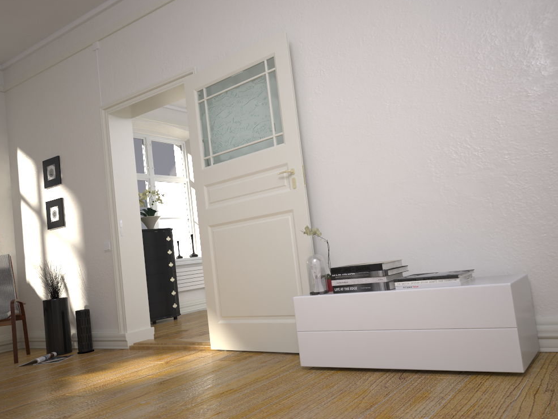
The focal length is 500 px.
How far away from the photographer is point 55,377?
3.66m

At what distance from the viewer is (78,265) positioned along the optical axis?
505 cm

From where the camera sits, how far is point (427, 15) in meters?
3.00

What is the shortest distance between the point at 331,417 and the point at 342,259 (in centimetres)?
142

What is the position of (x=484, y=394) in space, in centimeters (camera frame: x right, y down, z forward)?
(85, 77, 205)

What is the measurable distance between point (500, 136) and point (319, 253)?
137 cm

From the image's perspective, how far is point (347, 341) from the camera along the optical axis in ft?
8.91

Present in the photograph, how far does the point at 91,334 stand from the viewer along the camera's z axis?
15.5 feet

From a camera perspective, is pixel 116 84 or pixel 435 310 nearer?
pixel 435 310

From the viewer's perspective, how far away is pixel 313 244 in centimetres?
346

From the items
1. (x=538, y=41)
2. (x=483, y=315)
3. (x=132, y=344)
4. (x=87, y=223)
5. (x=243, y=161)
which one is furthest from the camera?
(x=87, y=223)

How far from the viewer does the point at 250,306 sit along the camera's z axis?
3.64m

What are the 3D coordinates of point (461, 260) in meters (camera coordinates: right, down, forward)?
(1.06, 0.29, 2.87)

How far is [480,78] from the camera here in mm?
2822

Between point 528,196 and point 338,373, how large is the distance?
141cm

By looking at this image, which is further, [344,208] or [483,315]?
[344,208]

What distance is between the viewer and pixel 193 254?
8.13 metres

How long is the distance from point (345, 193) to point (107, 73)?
111 inches

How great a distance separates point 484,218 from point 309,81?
1.50 metres

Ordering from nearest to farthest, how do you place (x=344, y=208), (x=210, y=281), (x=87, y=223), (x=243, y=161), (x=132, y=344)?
(x=344, y=208) → (x=243, y=161) → (x=210, y=281) → (x=132, y=344) → (x=87, y=223)

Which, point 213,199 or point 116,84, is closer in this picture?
point 213,199

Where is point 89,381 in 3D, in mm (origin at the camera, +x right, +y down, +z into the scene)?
(-1244, 1130, 3346)

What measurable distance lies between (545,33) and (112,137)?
12.1ft
